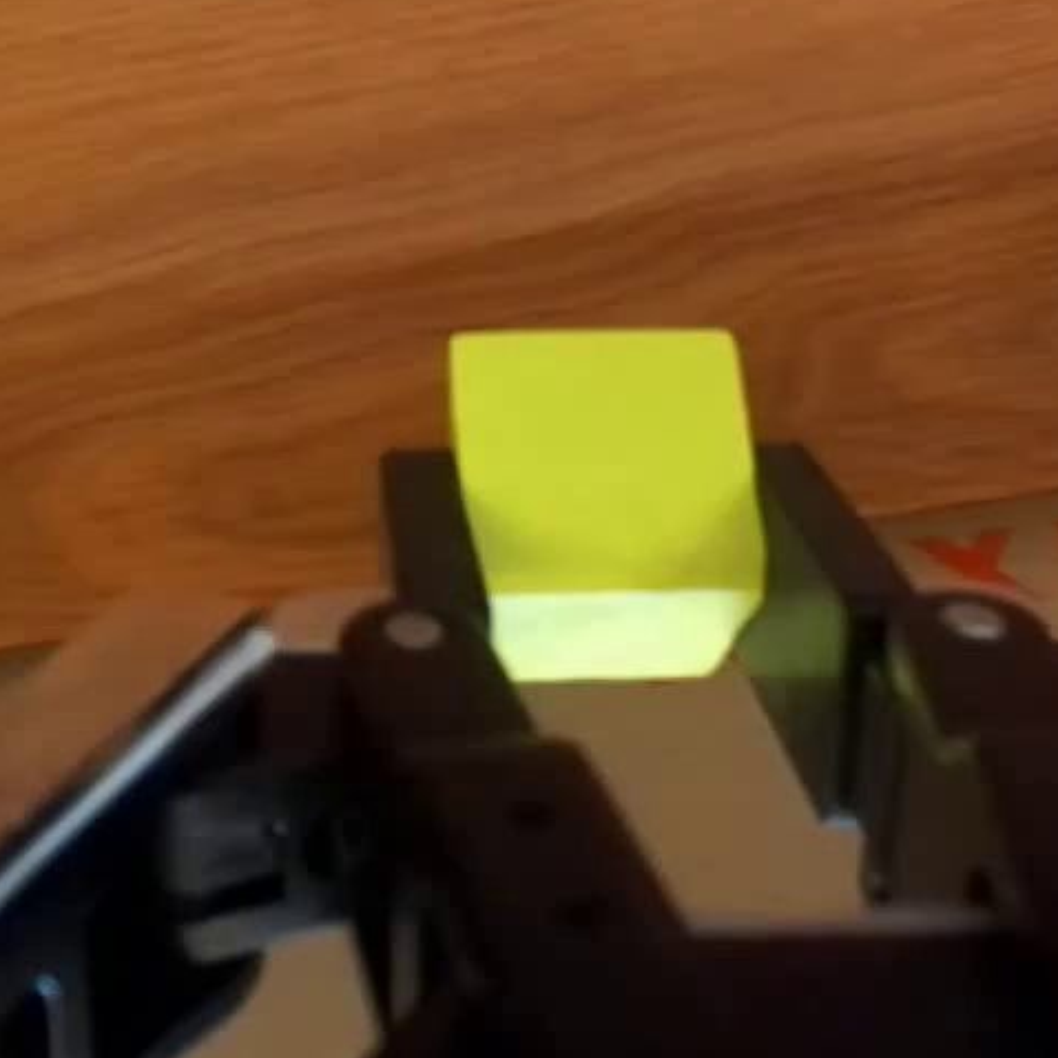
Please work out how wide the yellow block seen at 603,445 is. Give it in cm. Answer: roughly 2.9 centimetres
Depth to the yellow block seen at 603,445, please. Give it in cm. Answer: roughly 16.7 centimetres
